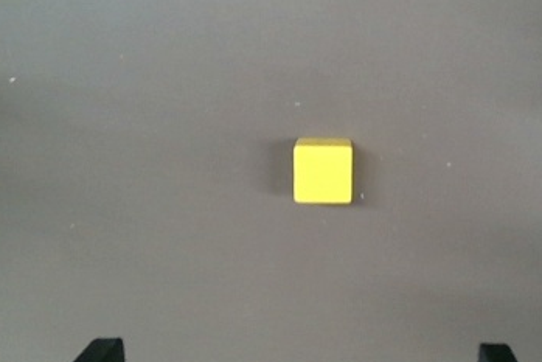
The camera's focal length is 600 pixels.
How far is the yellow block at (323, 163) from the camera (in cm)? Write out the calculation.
Real span ≈ 5.6 cm
Opposite edges: (323, 139), (323, 202)
Apparent span = 202 - 139 = 63 px
Distance from the camera = focal length * real span / apparent span = 600 * 5.6 / 63 = 53.3 cm
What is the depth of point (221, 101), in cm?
55.4
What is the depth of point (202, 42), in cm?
54.6
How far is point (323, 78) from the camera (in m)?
0.550
